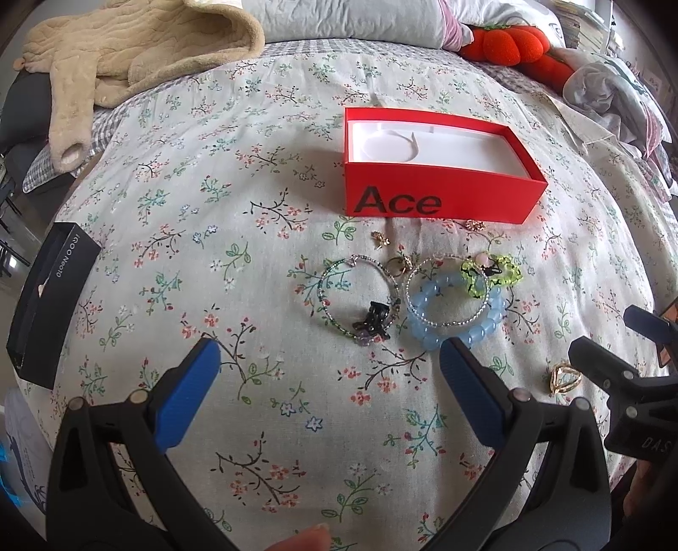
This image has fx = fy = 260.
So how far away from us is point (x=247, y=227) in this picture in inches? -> 7.9 inches
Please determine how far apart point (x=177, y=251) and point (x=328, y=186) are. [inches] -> 5.8 inches
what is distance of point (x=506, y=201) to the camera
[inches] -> 7.0 inches
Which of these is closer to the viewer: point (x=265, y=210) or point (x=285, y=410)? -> point (x=285, y=410)
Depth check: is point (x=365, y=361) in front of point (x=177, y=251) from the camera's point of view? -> yes
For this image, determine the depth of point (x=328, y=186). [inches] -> 9.3 inches
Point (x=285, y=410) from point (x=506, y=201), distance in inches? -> 9.1 inches
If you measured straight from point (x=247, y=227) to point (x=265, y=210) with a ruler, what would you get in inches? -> 1.0 inches
